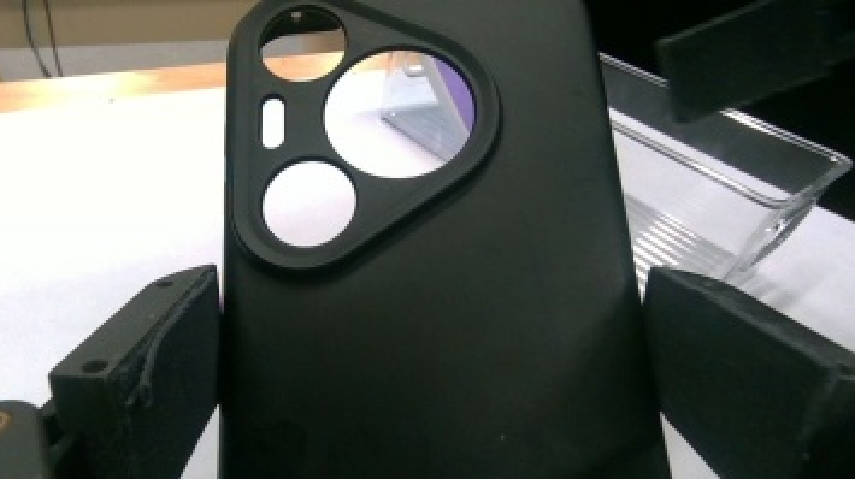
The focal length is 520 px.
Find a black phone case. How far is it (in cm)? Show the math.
Pixel: (441, 439)
Endpoints: (225, 288), (634, 288)
Size in pixels = 634 − 225 = 409 px
True size ≈ 6.7 cm
Distance from the camera = focal length × true size / size in pixels = 520 × 6.7 / 409 = 8.5 cm
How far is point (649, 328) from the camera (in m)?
0.086
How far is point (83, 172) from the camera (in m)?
0.285
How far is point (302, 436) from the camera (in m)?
0.079
